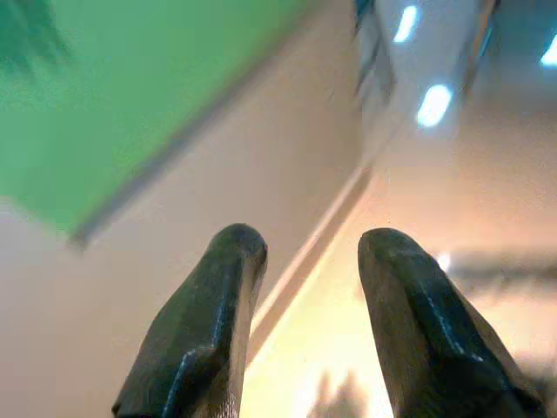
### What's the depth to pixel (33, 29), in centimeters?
The camera is separated from pixel (33, 29) by 27cm.

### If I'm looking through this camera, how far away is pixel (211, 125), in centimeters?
From the lens, pixel (211, 125) is about 47cm away.

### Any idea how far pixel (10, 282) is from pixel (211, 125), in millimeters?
The Euclidean distance from pixel (10, 282) to pixel (211, 125) measures 282mm.

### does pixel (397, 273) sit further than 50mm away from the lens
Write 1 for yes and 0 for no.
1

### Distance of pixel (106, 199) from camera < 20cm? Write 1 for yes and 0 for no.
0

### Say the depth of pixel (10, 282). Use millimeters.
In this image, the depth of pixel (10, 282) is roughly 338mm.

